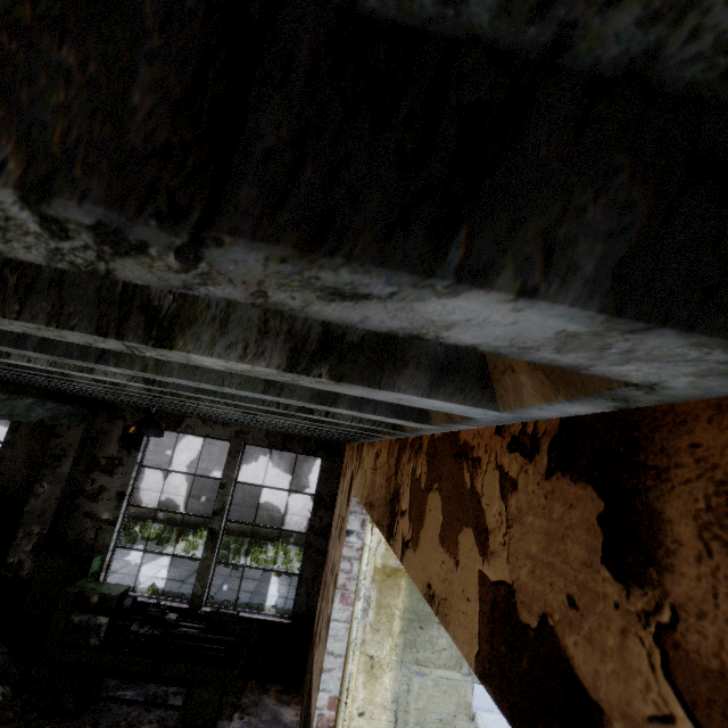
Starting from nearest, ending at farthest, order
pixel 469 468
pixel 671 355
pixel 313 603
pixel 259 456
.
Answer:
pixel 671 355 < pixel 469 468 < pixel 313 603 < pixel 259 456

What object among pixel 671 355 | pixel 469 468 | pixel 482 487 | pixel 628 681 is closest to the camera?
pixel 671 355

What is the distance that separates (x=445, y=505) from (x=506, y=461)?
0.46 meters

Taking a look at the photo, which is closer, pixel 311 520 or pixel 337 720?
pixel 337 720

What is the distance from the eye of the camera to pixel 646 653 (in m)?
0.48

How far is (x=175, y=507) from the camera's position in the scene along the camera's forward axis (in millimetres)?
16266

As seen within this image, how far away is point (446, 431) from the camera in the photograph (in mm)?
1429

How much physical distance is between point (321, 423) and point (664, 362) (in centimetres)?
205

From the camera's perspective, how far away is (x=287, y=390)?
4.20 feet

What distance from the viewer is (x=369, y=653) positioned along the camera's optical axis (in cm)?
418

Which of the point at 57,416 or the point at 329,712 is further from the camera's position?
the point at 57,416

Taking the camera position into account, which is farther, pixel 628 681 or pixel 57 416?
pixel 57 416

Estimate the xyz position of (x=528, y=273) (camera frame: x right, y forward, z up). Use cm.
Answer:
(13, 29, 7)

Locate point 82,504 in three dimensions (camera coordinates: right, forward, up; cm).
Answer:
(-551, 712, -275)

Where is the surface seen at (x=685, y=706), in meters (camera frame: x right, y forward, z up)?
(0.37, 0.42, -0.39)

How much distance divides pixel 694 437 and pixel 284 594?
42.5 ft

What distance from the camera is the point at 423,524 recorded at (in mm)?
1503

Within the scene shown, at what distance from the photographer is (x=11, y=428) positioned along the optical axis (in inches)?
287

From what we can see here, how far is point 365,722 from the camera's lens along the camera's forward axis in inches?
159

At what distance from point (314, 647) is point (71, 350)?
21.6 ft

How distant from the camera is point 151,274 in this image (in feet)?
1.24

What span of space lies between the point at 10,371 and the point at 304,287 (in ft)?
11.3

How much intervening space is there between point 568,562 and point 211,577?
8309 mm
